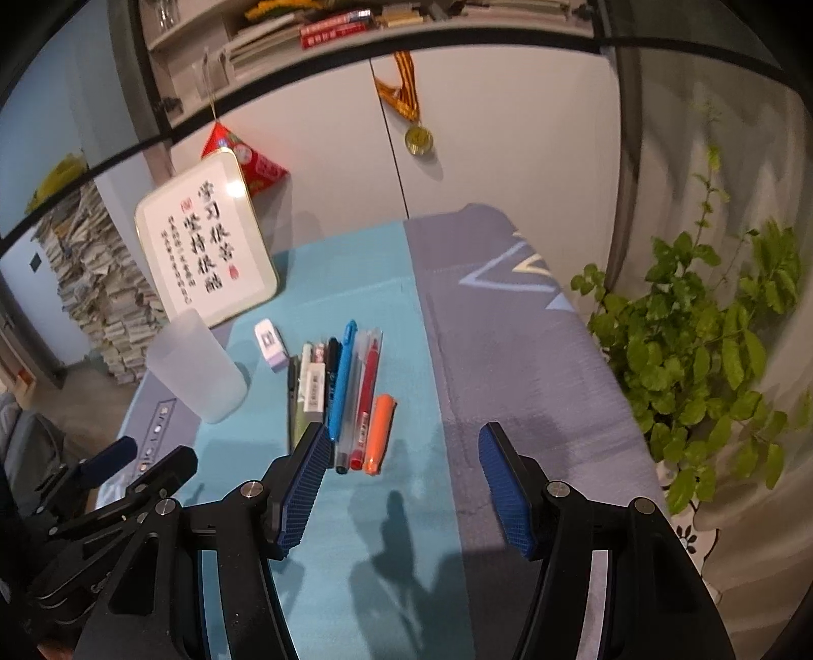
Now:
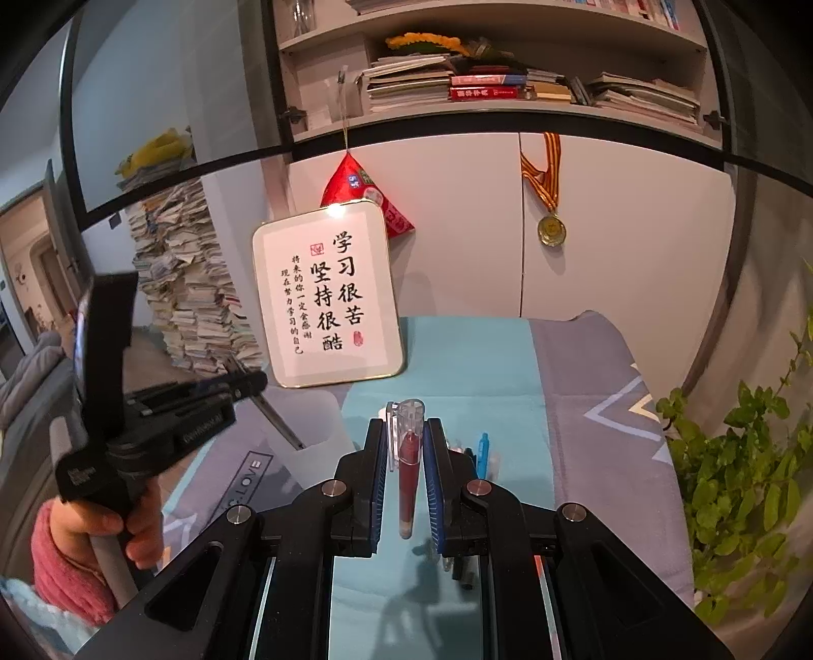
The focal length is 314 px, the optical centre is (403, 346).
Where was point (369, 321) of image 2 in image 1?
[240, 253]
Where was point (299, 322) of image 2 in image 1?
[182, 274]
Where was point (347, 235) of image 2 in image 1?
[208, 184]
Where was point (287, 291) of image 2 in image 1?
[169, 249]
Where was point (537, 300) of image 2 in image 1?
[423, 210]
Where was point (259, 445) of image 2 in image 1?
[165, 395]
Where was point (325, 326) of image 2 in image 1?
[205, 270]
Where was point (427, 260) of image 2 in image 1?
[308, 199]
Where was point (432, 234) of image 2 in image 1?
[309, 174]
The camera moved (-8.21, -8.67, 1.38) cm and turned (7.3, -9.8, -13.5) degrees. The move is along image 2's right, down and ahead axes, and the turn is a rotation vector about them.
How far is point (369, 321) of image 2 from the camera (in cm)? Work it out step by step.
In image 1: (240, 253)
Lens distortion: too large to triangulate
Estimated depth ≈ 41.2 cm
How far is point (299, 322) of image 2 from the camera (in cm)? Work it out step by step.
In image 1: (182, 274)
Lens distortion: too large to triangulate
Estimated depth ≈ 41.4 cm
